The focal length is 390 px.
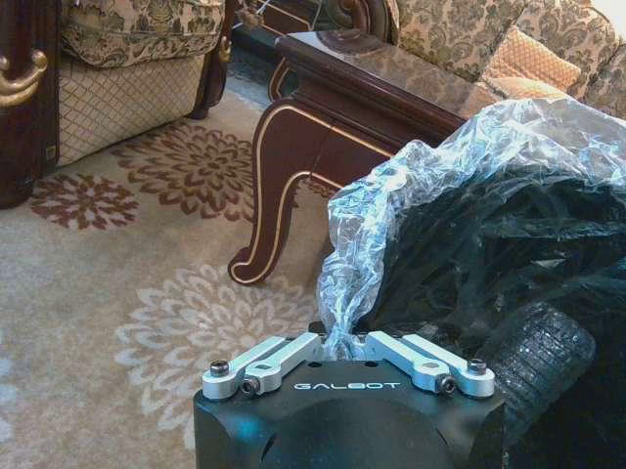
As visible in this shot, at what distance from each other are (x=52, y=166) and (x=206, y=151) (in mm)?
509

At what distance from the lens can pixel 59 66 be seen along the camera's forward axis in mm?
714

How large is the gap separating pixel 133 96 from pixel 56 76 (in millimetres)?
274

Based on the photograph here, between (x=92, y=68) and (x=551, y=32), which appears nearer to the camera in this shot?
(x=92, y=68)

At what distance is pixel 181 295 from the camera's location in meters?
0.766

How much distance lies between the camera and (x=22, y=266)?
68.1cm

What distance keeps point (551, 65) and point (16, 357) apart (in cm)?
239.5

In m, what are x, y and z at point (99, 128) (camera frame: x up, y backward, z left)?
(0.268, -0.921, 0.517)

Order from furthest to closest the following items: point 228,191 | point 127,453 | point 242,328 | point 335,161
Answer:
point 228,191 → point 242,328 → point 335,161 → point 127,453

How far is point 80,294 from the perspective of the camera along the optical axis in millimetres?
682

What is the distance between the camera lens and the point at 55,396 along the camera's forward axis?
540mm

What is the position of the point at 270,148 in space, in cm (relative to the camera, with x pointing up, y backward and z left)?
(16.4, -68.8, 7.8)

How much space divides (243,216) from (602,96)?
6.793ft

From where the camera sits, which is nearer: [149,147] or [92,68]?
[92,68]

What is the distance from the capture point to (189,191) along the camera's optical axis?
1.060m

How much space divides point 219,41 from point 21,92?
2.491 feet

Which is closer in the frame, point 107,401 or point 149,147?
point 107,401

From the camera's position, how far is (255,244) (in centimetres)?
79.7

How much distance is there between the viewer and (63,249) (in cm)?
74.4

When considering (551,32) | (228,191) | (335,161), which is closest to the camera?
(335,161)

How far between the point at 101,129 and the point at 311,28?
1.162m

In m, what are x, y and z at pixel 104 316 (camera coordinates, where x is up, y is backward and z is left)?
(-0.133, -0.665, 0.364)

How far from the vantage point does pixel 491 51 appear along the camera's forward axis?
2023 mm
